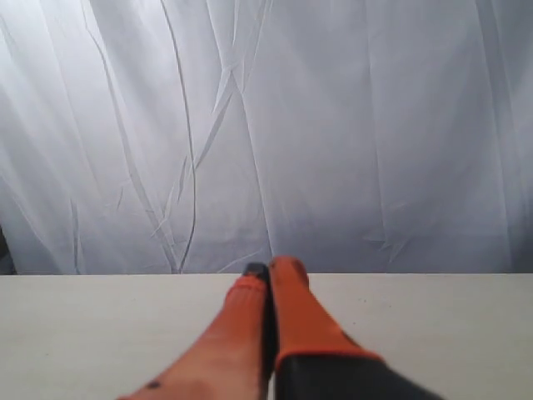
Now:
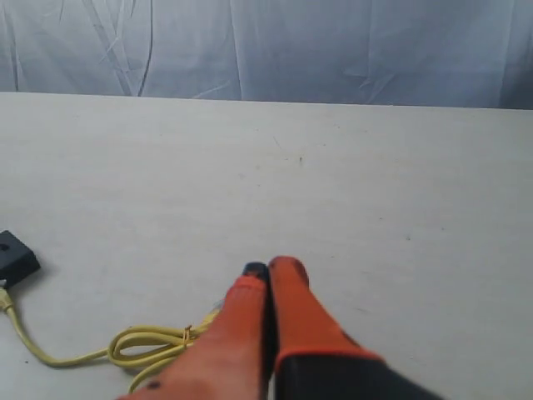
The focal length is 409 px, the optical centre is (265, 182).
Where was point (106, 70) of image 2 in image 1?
[154, 244]
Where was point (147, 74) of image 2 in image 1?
[190, 246]
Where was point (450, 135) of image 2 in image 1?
[468, 307]
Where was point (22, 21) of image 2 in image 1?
[86, 210]
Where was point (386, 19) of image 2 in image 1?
[393, 195]
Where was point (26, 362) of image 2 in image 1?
out of view
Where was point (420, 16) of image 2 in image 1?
[423, 191]
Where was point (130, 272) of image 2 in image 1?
out of view
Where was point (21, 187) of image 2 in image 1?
[89, 384]
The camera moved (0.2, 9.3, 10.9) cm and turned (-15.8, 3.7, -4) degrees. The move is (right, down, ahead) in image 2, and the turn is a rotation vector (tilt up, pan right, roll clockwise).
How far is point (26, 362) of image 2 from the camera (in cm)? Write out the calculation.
Same point in image 1: out of view, so can't triangulate
Depth by eye ≈ 32.1 cm
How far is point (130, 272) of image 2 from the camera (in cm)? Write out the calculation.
Same point in image 1: out of view, so can't triangulate
Depth by eye ≈ 39.2 cm
